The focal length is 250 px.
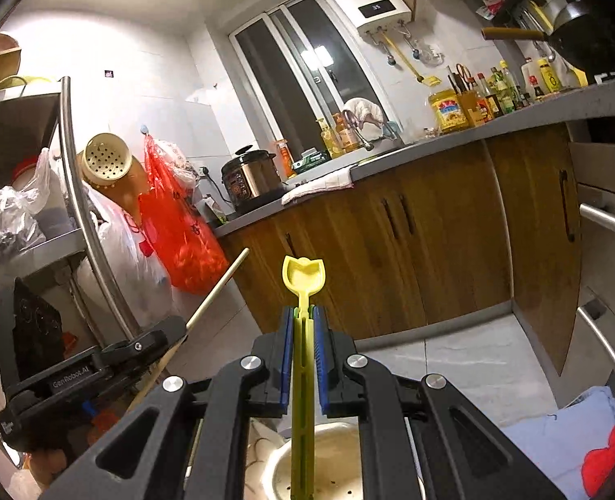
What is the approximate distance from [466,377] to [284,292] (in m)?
0.844

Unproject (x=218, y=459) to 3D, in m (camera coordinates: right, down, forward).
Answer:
(-0.019, 0.047, 0.039)

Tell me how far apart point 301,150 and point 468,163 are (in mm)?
1094

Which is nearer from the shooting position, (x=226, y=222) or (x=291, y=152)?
(x=226, y=222)

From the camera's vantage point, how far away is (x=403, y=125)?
114.8 cm

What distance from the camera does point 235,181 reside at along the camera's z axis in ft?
3.572

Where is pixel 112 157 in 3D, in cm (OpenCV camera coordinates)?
(-73.5, -35.5, 68.9)

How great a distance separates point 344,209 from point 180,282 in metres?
0.647

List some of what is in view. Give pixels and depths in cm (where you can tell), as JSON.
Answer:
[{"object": "cream holder", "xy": [336, 467]}, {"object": "chopstick", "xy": [218, 287]}, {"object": "yellow-green plastic spoon", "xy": [302, 353], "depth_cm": 10.4}]

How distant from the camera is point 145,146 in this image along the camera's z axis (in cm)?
84.9

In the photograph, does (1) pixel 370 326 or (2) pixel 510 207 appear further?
(1) pixel 370 326

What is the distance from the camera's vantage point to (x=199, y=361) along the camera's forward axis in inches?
33.86

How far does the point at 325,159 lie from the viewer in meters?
1.424

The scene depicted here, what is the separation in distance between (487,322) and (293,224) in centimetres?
95.1

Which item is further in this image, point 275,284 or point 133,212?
point 275,284

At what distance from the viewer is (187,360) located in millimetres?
814

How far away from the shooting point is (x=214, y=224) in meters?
1.098

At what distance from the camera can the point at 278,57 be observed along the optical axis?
1.384 metres
